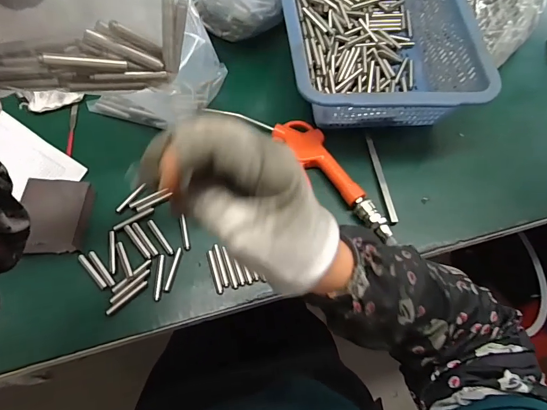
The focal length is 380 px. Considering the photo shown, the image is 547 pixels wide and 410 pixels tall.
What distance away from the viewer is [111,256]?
0.415m

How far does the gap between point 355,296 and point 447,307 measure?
7.8 cm

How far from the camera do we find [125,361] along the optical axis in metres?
0.701

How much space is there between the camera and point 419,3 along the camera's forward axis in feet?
1.823

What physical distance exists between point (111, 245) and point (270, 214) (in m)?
0.301

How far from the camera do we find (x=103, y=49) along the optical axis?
24.4cm

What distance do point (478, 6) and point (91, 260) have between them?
641 mm

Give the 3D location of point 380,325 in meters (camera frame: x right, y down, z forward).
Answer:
(0.066, 0.074, 0.233)

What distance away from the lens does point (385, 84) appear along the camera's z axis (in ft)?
1.760

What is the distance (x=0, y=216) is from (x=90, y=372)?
0.590 meters

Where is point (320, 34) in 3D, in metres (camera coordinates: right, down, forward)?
(0.068, -0.247, 0.550)

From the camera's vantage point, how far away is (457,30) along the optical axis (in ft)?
1.586

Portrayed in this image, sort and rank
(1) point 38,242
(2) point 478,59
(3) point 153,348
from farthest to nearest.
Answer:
(3) point 153,348, (2) point 478,59, (1) point 38,242

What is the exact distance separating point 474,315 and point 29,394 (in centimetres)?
76.2

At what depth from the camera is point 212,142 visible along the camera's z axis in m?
0.166

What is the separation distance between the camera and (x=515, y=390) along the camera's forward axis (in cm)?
24.5

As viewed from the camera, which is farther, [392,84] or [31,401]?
[31,401]

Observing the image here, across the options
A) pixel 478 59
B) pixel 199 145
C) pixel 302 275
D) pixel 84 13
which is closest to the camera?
pixel 199 145

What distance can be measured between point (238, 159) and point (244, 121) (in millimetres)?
348

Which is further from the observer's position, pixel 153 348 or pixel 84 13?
pixel 153 348

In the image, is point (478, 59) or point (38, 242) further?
point (478, 59)

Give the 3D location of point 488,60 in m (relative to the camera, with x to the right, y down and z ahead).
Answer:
(0.247, -0.166, 0.437)

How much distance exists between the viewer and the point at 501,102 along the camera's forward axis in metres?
0.551
